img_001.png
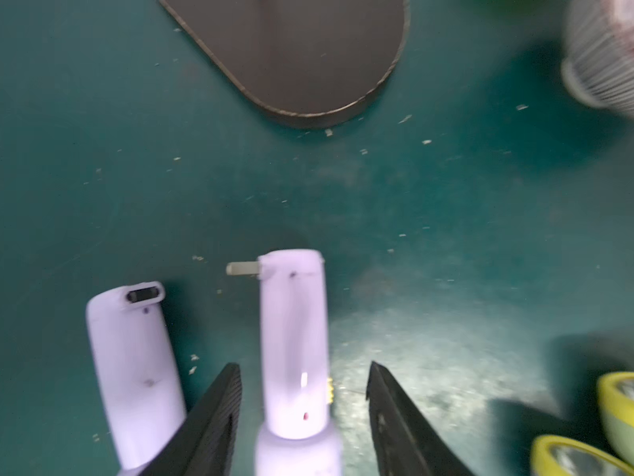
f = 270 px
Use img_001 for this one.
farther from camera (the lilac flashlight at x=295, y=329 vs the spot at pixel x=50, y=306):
the spot at pixel x=50, y=306
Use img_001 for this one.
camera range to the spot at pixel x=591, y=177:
7 in
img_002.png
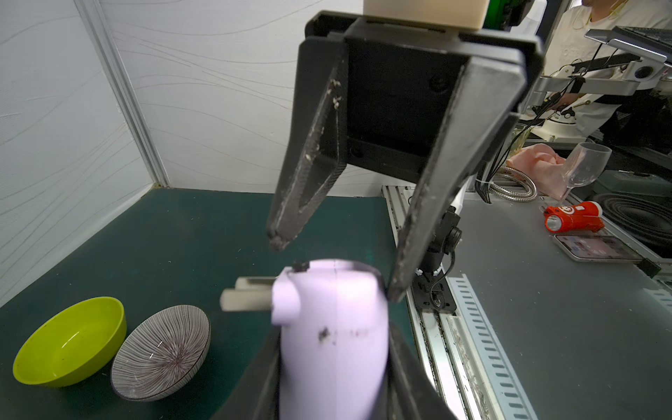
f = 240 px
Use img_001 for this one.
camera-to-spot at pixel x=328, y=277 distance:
7 in
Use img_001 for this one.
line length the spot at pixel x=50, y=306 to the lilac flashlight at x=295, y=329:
7 in
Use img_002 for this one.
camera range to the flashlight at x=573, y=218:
22 in
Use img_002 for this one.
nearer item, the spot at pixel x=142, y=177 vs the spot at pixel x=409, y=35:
the spot at pixel x=409, y=35
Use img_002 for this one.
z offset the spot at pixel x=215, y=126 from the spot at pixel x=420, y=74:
23 in
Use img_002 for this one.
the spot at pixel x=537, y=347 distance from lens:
14 in
